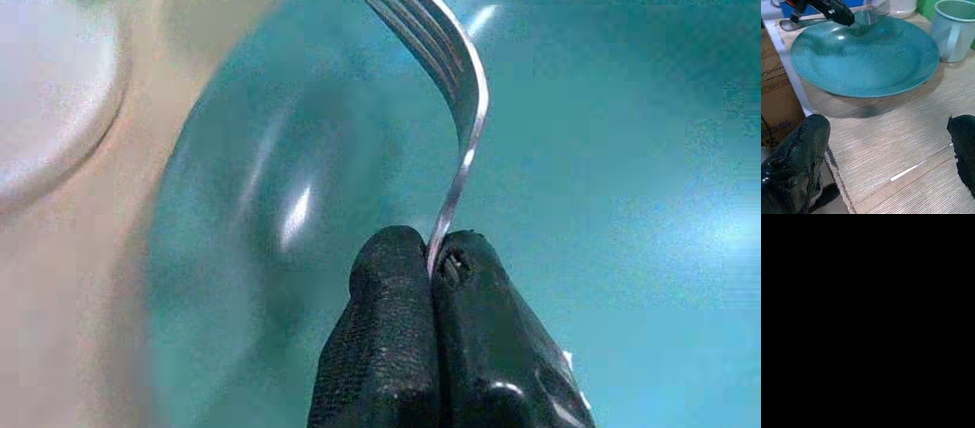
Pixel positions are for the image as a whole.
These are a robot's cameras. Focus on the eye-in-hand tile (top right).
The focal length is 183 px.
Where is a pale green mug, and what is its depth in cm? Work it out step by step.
Position in the image: (955, 28)
Edge pixels: (932, 17), (973, 39)
Size in the image = √((973 − 932)² + (39 − 17)²) = 47 px
True size ≈ 7.7 cm
Distance = focal length × true size / size in the image = 183 × 7.7 / 47 = 30.0 cm
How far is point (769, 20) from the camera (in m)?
0.414
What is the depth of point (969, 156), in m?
0.080
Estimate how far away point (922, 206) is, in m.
0.180
